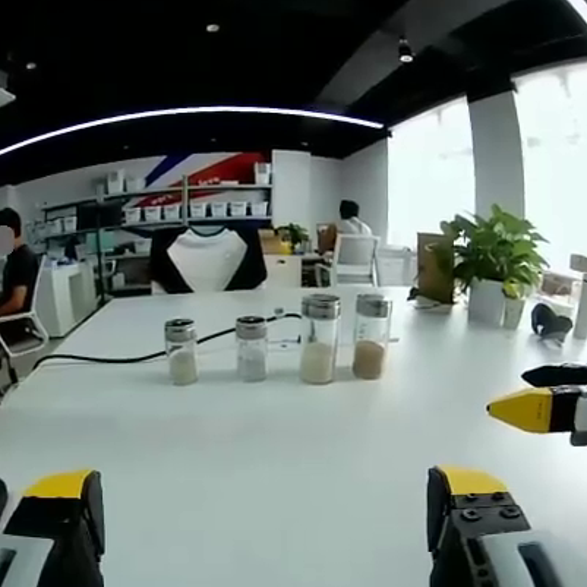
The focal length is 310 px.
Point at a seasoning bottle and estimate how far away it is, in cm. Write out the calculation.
Pixel: (321, 308)
Edge pixels: (318, 384), (321, 295)
Size in pixels = sqrt((321 - 318)^2 + (384 - 295)^2) = 89 px
Physical size: about 13.1 cm
Distance = focal length * physical size / size in pixels = 310 * 13.1 / 89 = 45.6 cm
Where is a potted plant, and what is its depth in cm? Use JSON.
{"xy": [496, 253], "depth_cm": 69.1}
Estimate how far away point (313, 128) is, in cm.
423.0
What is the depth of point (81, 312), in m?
3.411
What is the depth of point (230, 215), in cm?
487.5
